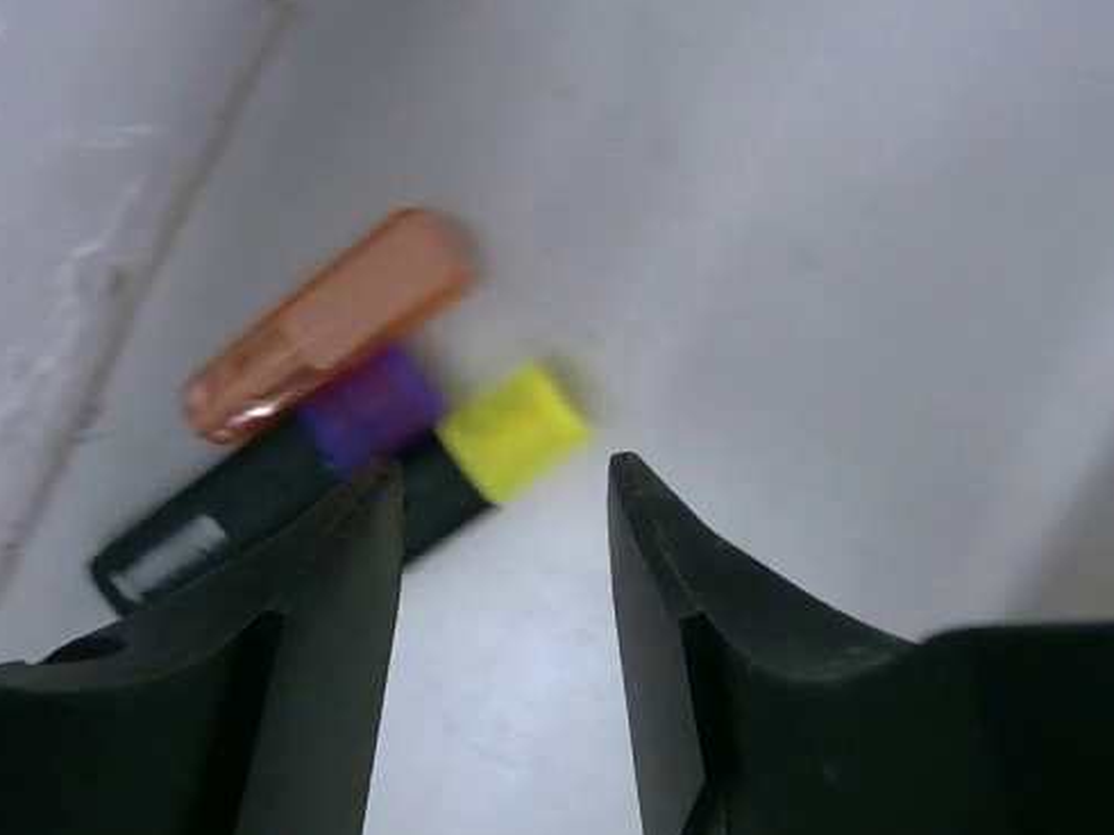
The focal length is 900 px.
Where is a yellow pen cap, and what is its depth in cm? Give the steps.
Location: (513, 427)
Edge pixels: (462, 471), (566, 391)
Size in pixels = √((566 − 462)² + (471 − 391)²) = 131 px
Actual size ≈ 3.4 cm
Distance from the camera = focal length × actual size / size in pixels = 900 × 3.4 / 131 = 23.4 cm
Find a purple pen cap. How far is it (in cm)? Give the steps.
Location: (370, 407)
Edge pixels: (319, 453), (427, 378)
Size in pixels = √((427 − 319)² + (453 − 378)²) = 131 px
Actual size ≈ 3.4 cm
Distance from the camera = focal length × actual size / size in pixels = 900 × 3.4 / 131 = 23.4 cm
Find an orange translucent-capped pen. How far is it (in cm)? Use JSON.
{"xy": [330, 323], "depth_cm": 23.2}
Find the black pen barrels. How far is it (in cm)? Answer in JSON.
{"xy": [228, 520], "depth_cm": 23.4}
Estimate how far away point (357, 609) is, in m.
0.107
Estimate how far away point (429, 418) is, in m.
0.239
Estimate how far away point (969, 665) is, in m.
0.033
